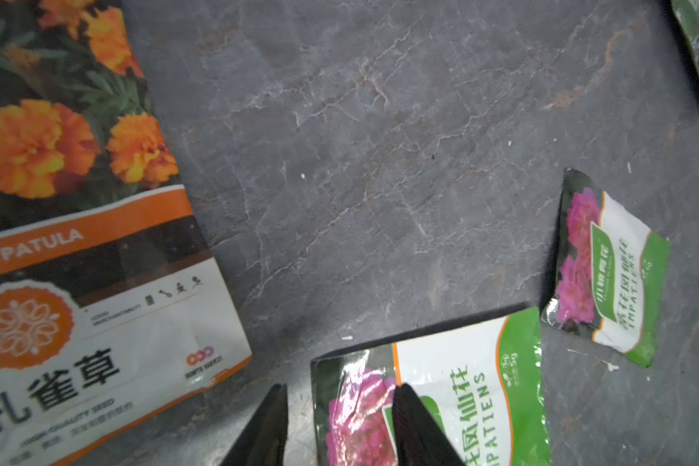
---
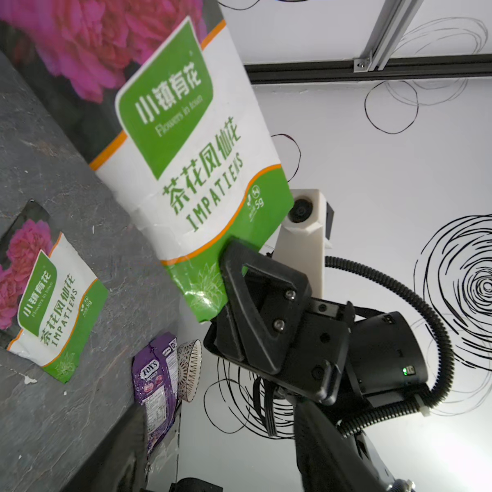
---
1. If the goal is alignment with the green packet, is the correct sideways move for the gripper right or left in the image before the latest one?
Right
